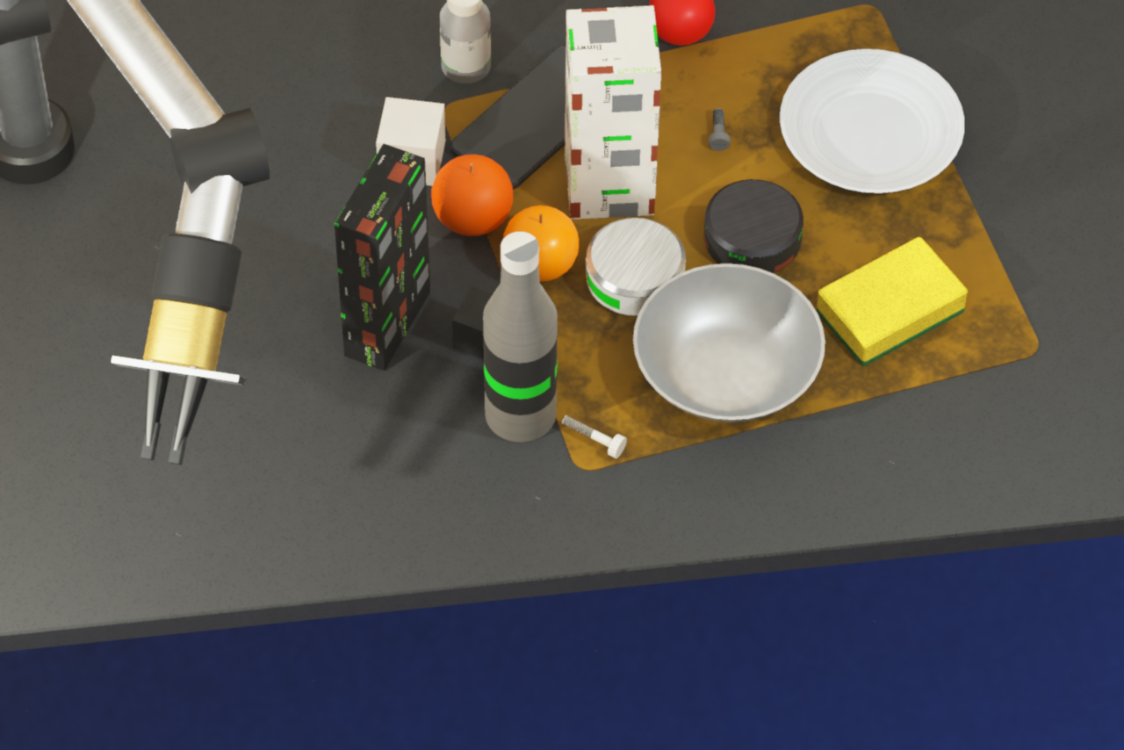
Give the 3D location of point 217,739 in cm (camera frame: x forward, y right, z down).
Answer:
(355.4, -34.6, 36.5)

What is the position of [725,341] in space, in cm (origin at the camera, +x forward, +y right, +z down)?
(301.5, 13.9, -2.9)

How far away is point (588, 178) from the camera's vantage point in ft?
10.00

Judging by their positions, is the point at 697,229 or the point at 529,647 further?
the point at 529,647

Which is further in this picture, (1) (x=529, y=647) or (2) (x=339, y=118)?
(1) (x=529, y=647)

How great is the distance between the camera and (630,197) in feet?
10.08

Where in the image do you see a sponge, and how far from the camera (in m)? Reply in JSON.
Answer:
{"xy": [891, 301], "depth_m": 3.006}

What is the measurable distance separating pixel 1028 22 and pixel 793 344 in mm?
439

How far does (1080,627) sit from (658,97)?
37.24 inches

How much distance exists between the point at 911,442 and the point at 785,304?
161 mm

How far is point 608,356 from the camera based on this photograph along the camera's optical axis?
3.01m

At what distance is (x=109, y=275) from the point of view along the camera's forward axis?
10.031ft

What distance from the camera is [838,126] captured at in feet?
10.34

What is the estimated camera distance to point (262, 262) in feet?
10.06

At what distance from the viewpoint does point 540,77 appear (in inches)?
124.99

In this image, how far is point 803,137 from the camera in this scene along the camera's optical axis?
313.3cm

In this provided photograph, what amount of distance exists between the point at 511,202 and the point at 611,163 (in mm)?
96

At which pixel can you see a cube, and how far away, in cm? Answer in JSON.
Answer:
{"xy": [414, 131], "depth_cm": 308.5}

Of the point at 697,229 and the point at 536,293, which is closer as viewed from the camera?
the point at 536,293
